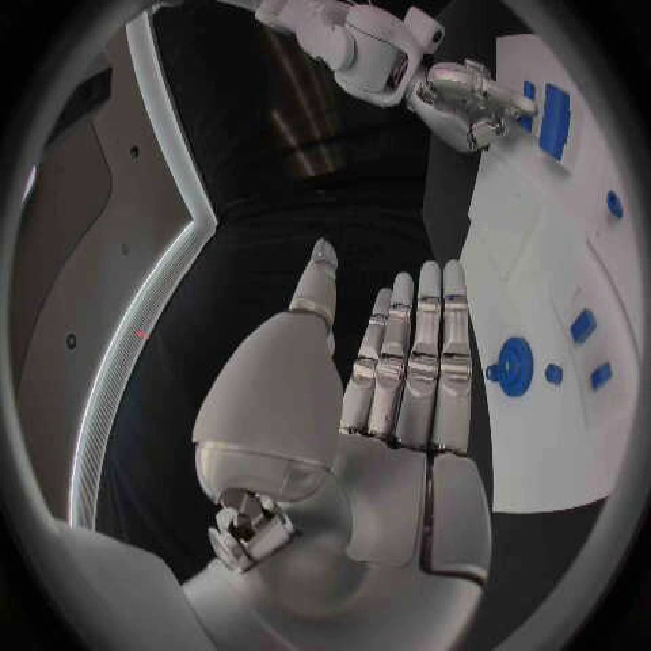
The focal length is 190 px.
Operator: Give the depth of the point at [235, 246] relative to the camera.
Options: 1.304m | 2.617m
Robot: 1.304m
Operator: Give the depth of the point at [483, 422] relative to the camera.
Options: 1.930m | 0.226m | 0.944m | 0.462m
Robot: 0.226m
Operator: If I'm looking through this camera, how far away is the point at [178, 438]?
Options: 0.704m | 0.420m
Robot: 0.704m
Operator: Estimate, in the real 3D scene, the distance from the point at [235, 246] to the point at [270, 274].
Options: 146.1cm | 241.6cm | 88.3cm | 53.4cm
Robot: 53.4cm
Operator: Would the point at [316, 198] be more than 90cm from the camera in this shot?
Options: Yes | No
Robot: Yes
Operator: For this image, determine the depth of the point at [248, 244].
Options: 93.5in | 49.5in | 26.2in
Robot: 49.5in
